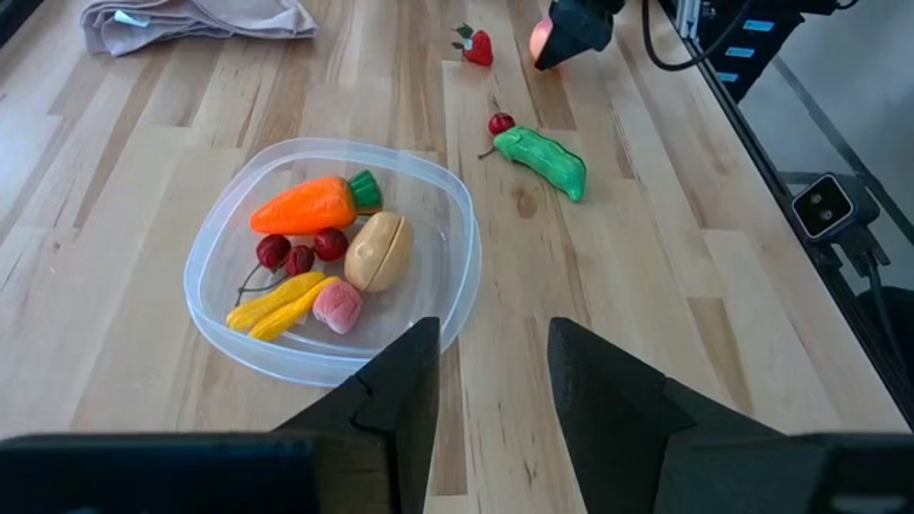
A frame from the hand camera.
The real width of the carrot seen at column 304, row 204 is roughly 3.7 cm.
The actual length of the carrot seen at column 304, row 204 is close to 9.2 cm.
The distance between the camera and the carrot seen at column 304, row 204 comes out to 31.8 cm.
